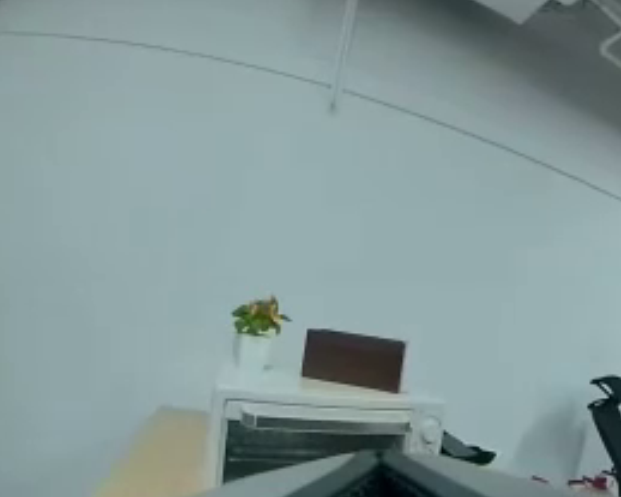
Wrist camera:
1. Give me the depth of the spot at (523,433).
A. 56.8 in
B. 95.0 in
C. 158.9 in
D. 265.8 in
A
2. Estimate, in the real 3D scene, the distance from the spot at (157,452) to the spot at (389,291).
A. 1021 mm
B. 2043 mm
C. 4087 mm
A
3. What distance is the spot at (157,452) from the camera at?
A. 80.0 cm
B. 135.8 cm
A
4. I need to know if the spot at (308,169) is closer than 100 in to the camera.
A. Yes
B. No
A
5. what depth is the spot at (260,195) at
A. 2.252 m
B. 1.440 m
B
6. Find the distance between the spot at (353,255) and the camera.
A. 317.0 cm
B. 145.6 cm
B
